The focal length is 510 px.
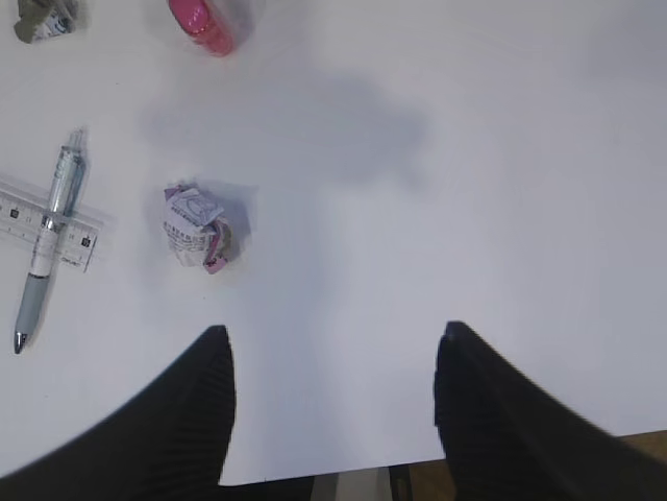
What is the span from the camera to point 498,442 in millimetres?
81

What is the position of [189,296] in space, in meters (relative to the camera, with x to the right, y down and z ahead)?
(-0.094, 0.043, 0.329)

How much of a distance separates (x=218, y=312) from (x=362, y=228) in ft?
0.352

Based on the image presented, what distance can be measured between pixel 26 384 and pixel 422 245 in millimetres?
279

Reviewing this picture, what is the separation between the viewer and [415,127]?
305mm

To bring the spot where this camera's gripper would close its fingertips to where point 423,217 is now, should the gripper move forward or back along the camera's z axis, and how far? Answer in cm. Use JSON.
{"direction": "forward", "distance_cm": 18.8}

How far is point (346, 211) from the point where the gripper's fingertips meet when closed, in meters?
0.197

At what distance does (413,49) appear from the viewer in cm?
30.2

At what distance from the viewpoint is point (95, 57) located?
0.323 meters

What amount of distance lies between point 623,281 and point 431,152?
0.440 ft

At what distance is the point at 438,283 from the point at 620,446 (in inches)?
9.54

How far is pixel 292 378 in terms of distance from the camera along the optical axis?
0.327 metres

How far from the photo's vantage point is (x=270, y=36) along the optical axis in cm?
31.1

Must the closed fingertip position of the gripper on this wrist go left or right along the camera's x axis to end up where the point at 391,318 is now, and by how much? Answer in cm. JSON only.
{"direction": "right", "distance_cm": 3.6}

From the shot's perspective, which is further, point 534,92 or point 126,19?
point 126,19

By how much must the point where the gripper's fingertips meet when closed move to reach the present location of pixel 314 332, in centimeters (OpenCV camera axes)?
(-1.2, 3.9, 20.2)

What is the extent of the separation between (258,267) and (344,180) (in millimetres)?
77

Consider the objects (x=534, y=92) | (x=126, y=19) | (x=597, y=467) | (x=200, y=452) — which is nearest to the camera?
(x=597, y=467)

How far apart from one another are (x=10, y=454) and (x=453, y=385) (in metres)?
0.370

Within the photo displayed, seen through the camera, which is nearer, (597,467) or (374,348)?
(597,467)

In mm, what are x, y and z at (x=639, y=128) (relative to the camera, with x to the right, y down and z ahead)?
(172, -57, 292)

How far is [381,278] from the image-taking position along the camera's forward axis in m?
0.315

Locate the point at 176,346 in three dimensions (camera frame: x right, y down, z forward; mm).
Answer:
(-103, 75, 333)

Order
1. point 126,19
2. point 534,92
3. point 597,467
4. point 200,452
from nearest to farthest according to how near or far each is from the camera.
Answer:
point 597,467 < point 200,452 < point 534,92 < point 126,19

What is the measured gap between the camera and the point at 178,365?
3.80 inches

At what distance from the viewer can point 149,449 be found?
0.235 ft

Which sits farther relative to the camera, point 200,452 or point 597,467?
point 200,452
